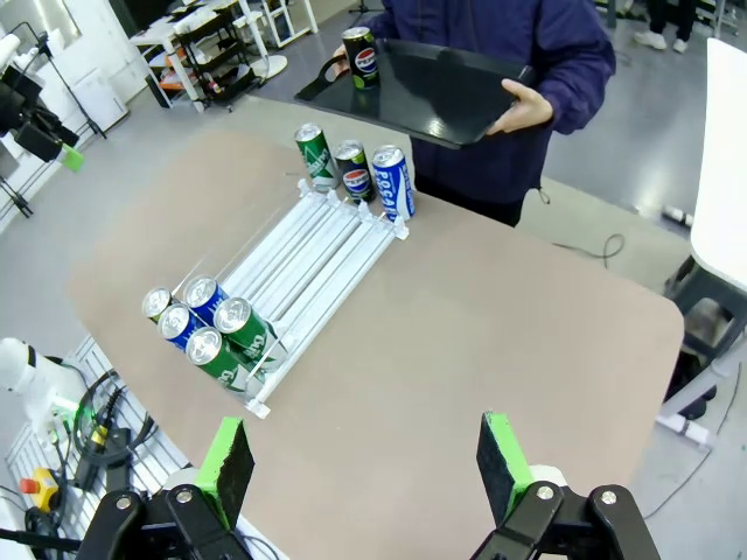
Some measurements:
Could you tell me the width of the green can near 237,320?
1: 1.9 inches 2: 8.4 inches 3: 4.0 inches
1: 1.9 inches
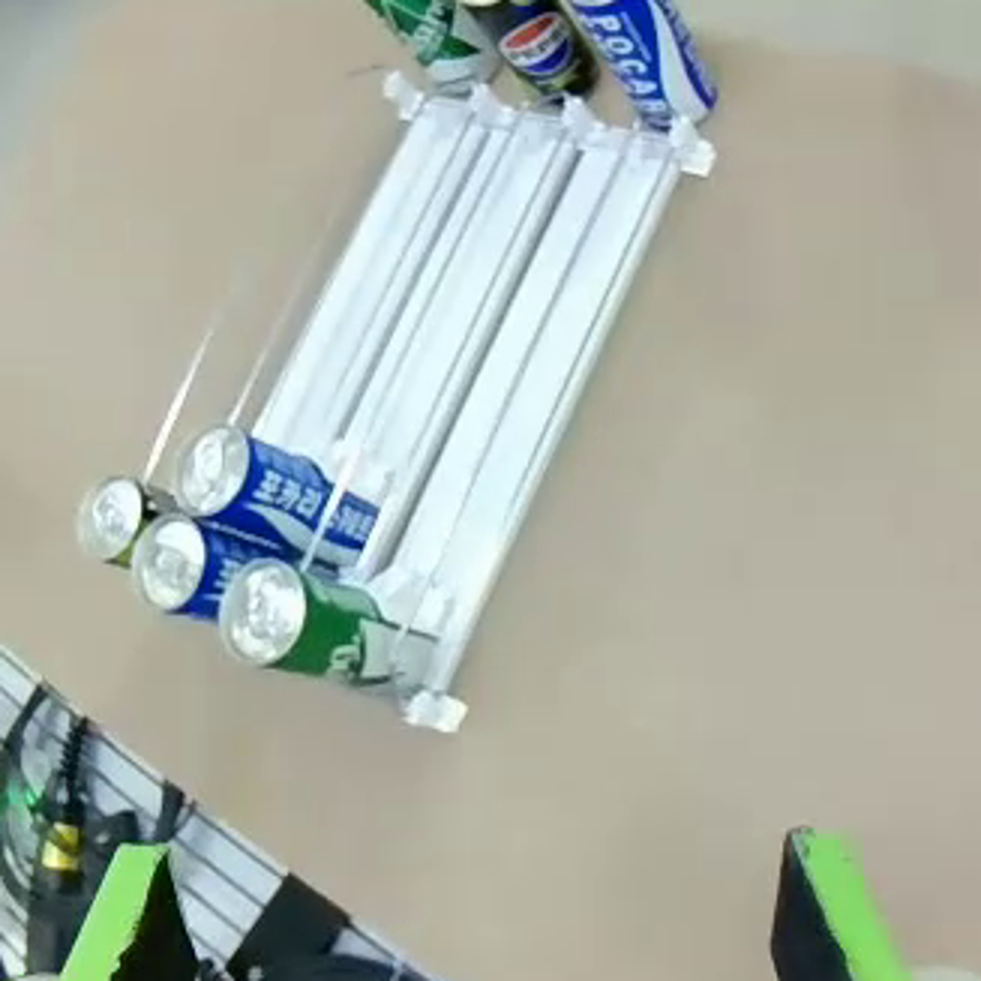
Could you tell me the width of the blue can near 253,490?
1: 2.0 inches 2: 3.9 inches 3: 1.0 inches
1: 2.0 inches
